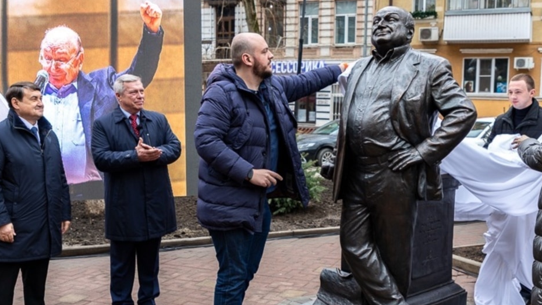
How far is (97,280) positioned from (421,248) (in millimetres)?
3297

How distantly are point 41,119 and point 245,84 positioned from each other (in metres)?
1.73

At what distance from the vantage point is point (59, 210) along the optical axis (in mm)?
4803

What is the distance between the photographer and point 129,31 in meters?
8.04

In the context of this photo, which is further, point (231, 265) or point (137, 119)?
point (137, 119)

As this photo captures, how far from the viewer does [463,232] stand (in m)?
8.61

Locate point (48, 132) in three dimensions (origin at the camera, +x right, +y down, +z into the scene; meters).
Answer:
(-1.64, -0.15, 4.89)

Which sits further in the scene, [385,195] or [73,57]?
[73,57]

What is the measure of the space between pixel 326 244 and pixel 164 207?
3.16m

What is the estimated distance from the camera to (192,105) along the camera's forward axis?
27.2ft

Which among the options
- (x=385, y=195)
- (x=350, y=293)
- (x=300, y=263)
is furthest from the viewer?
(x=300, y=263)

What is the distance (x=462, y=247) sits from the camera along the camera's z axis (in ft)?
24.3

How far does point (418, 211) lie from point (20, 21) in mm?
5499

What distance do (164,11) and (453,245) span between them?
446cm

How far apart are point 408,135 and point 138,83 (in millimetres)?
2370

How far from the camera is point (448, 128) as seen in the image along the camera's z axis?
3.72 metres

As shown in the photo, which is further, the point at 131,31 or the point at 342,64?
the point at 131,31

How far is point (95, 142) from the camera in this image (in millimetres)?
5161

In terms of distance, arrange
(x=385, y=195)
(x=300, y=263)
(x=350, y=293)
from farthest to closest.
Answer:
1. (x=300, y=263)
2. (x=350, y=293)
3. (x=385, y=195)

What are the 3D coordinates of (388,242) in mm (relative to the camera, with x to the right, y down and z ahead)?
(709, 545, 3969)

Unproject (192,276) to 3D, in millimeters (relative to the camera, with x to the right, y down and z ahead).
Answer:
(-764, 1217, 6439)

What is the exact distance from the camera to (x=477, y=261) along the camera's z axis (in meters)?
6.77

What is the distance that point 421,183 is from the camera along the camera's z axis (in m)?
3.85
